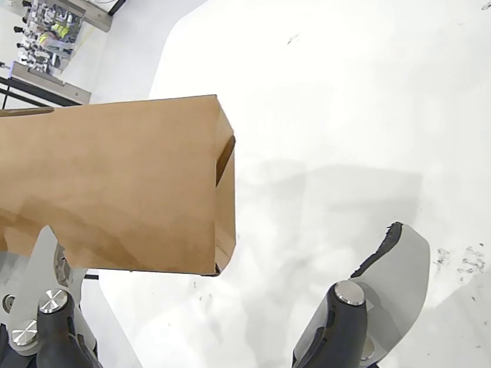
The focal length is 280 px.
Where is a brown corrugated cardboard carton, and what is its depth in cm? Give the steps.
Pixel: (133, 186)
Opposite edges: (80, 106), (90, 266)
Span in the image = sqrt((90 - 80)**2 + (266 - 106)**2) = 160 px
Physical span ~ 7.7 cm
Distance = focal length * physical span / span in the image = 280 * 7.7 / 160 = 13.5 cm
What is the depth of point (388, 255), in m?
0.090
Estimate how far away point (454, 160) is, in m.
0.166
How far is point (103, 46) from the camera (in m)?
4.032
